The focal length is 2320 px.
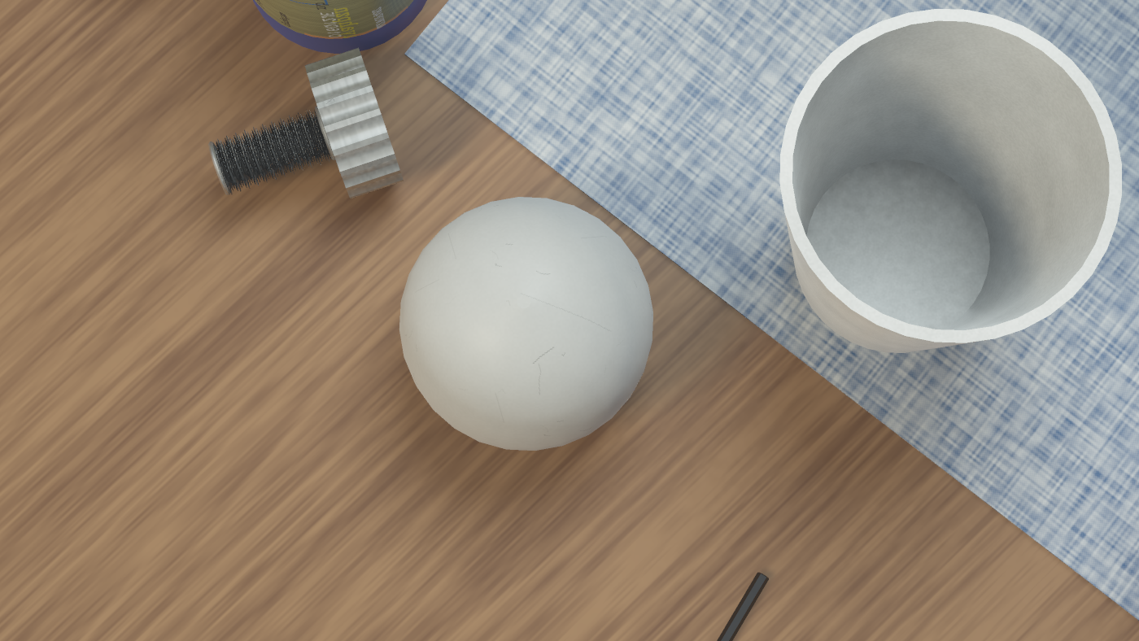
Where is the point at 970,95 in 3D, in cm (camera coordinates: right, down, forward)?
(10.3, -5.8, 59.5)

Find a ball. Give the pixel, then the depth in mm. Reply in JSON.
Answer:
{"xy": [526, 323], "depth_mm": 576}

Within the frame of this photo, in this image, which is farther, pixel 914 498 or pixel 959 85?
pixel 914 498

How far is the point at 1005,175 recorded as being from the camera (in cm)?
61.6

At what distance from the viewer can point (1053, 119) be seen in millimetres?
574

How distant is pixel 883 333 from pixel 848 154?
0.084m

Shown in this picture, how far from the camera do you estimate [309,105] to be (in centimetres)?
65.4

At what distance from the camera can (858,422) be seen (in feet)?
2.094

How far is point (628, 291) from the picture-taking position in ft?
1.938

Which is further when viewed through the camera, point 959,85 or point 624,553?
point 624,553

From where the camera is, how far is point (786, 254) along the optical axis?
0.645 m

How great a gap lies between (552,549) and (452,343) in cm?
8.0

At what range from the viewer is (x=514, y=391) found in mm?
581

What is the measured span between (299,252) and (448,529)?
0.088 meters

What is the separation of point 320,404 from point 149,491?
2.07 inches

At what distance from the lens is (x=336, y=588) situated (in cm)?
63.1

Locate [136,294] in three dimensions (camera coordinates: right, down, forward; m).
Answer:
(-0.121, -0.007, 0.645)
